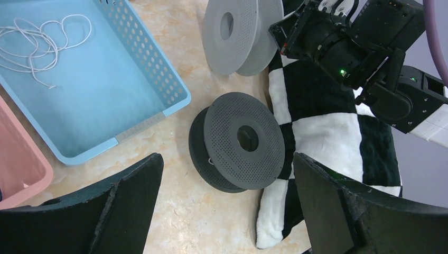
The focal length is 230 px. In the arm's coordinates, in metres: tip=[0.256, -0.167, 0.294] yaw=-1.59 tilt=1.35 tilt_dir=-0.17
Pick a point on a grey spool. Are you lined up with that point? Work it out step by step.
Grey spool: pixel (243, 137)
Going straight down, the gripper lands at: (132, 202)
Error right in the image ≈ 0.189 m
Error up in the image ≈ 0.138 m
Image right, in the arm's axes = (cos(yaw), sin(yaw)) = (cos(-1.59), sin(-1.59)) = (-0.019, -1.000)
Image up, in the arm's axes = (-sin(yaw), cos(yaw)) = (1.000, -0.019)
Move = error right × image right + error up × image up = 0.189 × (-0.019, -1.000) + 0.138 × (1.000, -0.019) = (0.134, -0.192) m
Target = tip + move = (0.256, -0.167) + (0.134, -0.192) = (0.390, -0.359) m
Distance to move = √(0.134² + (-0.192)²) = 0.234 m
Lined up (within 0.02 m)? 0.234 ≥ 0.02, so no
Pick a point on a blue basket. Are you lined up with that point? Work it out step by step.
Blue basket: pixel (120, 90)
Going straight down, the gripper lands at: (132, 202)
Error right in the image ≈ -0.053 m
Error up in the image ≈ 0.187 m
Image right, in the arm's axes = (cos(yaw), sin(yaw)) = (cos(-1.59), sin(-1.59)) = (-0.019, -1.000)
Image up, in the arm's axes = (-sin(yaw), cos(yaw)) = (1.000, -0.019)
Move = error right × image right + error up × image up = -0.053 × (-0.019, -1.000) + 0.187 × (1.000, -0.019) = (0.188, 0.049) m
Target = tip + move = (0.256, -0.167) + (0.188, 0.049) = (0.444, -0.118) m
Distance to move = √(0.188² + 0.049²) = 0.194 m
Lined up (within 0.02 m)? 0.194 ≥ 0.02, so no
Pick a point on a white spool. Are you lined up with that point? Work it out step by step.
White spool: pixel (240, 47)
Going straight down, the gripper lands at: (132, 202)
Error right in the image ≈ 0.127 m
Error up in the image ≈ 0.284 m
Image right, in the arm's axes = (cos(yaw), sin(yaw)) = (cos(-1.59), sin(-1.59)) = (-0.019, -1.000)
Image up, in the arm's axes = (-sin(yaw), cos(yaw)) = (1.000, -0.019)
Move = error right × image right + error up × image up = 0.127 × (-0.019, -1.000) + 0.284 × (1.000, -0.019) = (0.282, -0.132) m
Target = tip + move = (0.256, -0.167) + (0.282, -0.132) = (0.538, -0.299) m
Distance to move = √(0.282² + (-0.132)²) = 0.311 m
Lined up (within 0.02 m)? 0.311 ≥ 0.02, so no
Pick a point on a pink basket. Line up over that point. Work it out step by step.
Pink basket: pixel (25, 166)
Going straight down, the gripper lands at: (132, 202)
Error right in the image ≈ -0.143 m
Error up in the image ≈ 0.033 m
Image right, in the arm's axes = (cos(yaw), sin(yaw)) = (cos(-1.59), sin(-1.59)) = (-0.019, -1.000)
Image up, in the arm's axes = (-sin(yaw), cos(yaw)) = (1.000, -0.019)
Move = error right × image right + error up × image up = -0.143 × (-0.019, -1.000) + 0.033 × (1.000, -0.019) = (0.036, 0.142) m
Target = tip + move = (0.256, -0.167) + (0.036, 0.142) = (0.292, -0.025) m
Distance to move = √(0.036² + 0.142²) = 0.146 m
Lined up before moving (within 0.02 m)? 0.146 ≥ 0.02, so no
